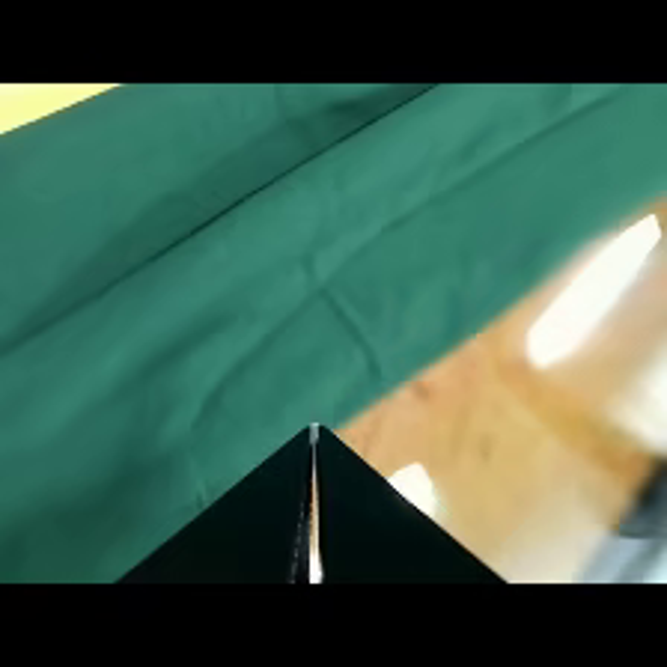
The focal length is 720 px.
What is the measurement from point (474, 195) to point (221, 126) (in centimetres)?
13.8

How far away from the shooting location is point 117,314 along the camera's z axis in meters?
0.24

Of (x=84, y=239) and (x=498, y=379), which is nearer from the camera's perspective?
(x=84, y=239)

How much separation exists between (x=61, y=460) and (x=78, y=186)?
0.298ft

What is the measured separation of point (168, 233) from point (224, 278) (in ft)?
0.09

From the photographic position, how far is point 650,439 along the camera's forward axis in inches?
19.05

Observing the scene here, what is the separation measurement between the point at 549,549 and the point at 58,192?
345 millimetres

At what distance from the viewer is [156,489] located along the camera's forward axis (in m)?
0.26

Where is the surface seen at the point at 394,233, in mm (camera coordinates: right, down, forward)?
(36, -49, 313)

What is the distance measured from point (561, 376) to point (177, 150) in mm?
265

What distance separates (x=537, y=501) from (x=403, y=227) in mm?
196

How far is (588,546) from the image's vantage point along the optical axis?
453 mm

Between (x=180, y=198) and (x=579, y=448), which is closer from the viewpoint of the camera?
(x=180, y=198)

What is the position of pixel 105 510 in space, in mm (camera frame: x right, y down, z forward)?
(-72, 58, 252)

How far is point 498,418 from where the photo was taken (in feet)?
1.25

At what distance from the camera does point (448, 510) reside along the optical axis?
36.7 centimetres

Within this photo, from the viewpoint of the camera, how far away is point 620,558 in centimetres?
47.9

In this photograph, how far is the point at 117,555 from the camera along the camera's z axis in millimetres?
257

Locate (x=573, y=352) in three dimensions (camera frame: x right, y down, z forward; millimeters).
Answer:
(152, 5, 414)

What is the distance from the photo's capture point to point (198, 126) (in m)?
0.25
